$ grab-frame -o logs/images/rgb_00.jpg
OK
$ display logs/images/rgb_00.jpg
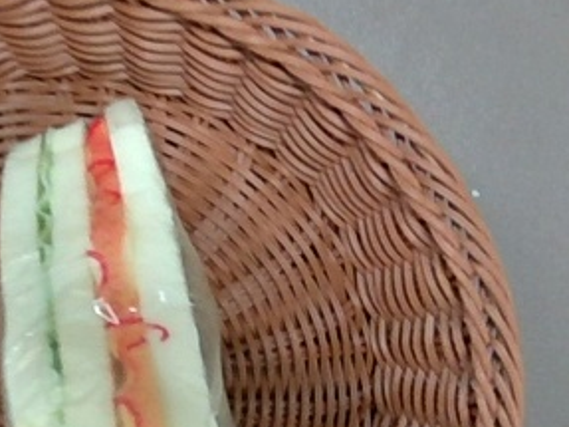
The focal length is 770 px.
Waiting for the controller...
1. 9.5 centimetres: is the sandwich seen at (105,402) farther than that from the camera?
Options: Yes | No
Yes
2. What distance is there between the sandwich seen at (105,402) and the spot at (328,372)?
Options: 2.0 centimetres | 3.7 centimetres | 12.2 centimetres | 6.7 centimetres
12.2 centimetres
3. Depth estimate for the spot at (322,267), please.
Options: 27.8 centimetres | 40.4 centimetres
27.8 centimetres
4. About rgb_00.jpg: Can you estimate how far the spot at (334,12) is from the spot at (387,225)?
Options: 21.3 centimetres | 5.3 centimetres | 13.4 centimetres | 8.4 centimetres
8.4 centimetres
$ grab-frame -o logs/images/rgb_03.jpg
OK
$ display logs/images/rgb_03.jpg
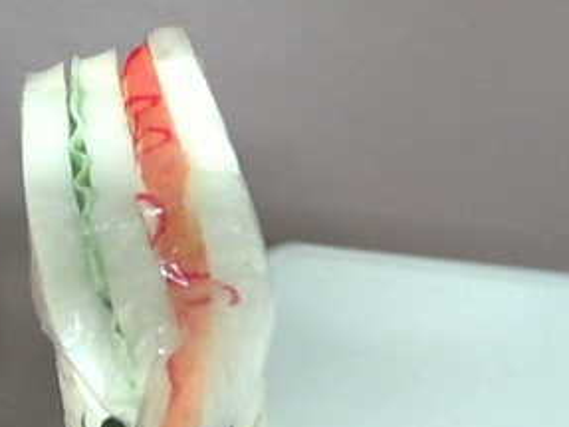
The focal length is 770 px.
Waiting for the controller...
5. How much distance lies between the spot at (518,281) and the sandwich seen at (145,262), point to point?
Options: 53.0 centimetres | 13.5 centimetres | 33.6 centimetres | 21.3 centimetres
33.6 centimetres
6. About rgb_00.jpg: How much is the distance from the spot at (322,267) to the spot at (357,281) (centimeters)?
1.4 centimetres
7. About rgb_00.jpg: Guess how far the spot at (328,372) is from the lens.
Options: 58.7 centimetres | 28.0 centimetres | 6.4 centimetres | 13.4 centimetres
28.0 centimetres
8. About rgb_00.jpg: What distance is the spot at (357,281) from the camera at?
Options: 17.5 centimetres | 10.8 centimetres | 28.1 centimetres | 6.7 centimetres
28.1 centimetres
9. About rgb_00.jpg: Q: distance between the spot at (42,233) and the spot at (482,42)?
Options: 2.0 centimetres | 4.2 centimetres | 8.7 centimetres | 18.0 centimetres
18.0 centimetres
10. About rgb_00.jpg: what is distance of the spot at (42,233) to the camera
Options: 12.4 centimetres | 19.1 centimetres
19.1 centimetres
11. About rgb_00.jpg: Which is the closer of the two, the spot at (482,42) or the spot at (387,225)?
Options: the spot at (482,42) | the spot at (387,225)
the spot at (387,225)
